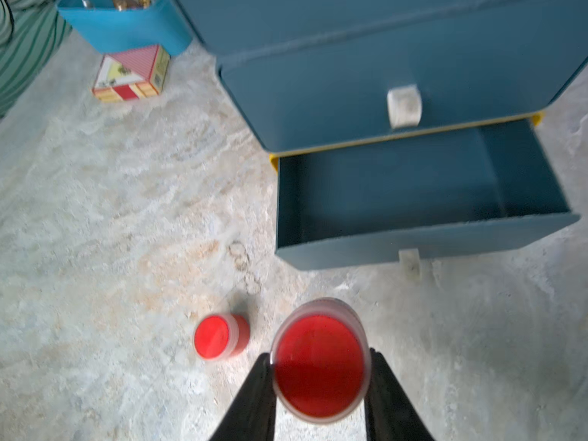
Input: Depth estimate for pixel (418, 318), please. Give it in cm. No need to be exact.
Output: 19 centimeters.
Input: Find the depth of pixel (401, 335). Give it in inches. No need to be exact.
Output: 8 inches.
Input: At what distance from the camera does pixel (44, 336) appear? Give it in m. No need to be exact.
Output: 0.29 meters.
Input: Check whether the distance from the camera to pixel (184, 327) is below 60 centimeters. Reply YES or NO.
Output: YES.
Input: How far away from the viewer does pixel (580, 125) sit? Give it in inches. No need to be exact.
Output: 8 inches.
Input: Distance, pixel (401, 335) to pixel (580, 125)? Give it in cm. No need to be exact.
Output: 24 centimeters.
